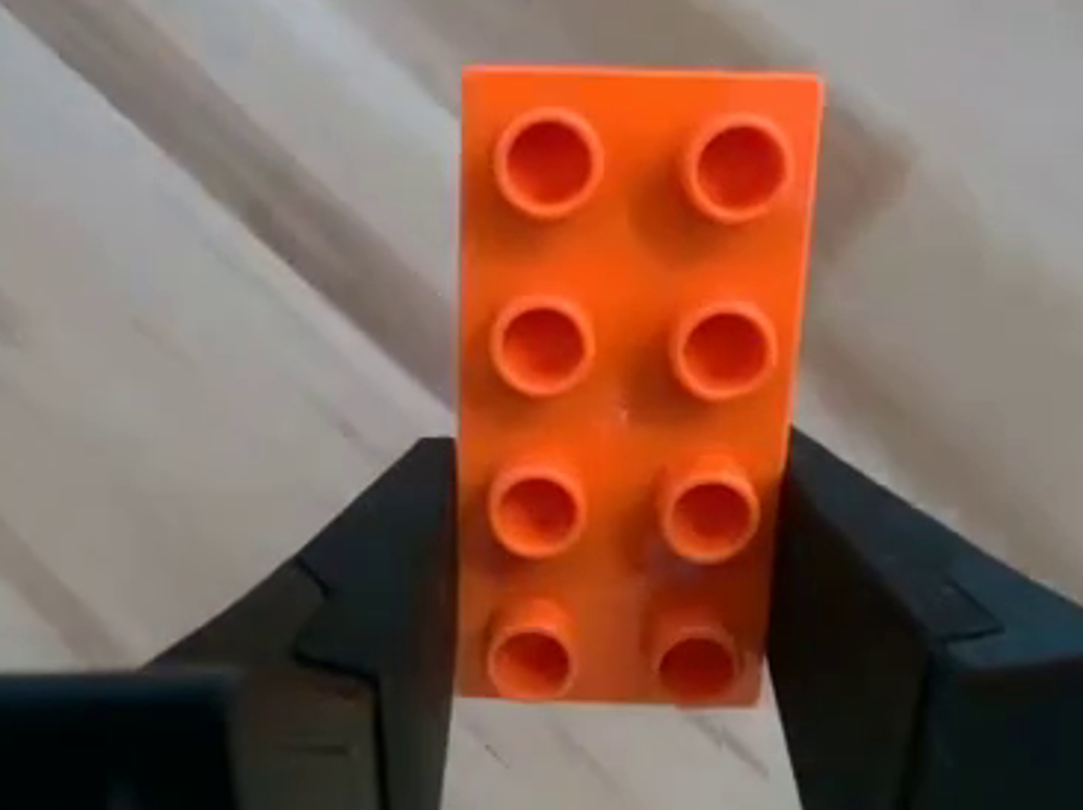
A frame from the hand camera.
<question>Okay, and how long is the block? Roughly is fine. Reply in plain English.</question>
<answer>In the real world, the longest dimension of the block is about 0.06 metres.</answer>
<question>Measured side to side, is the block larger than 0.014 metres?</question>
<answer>yep</answer>
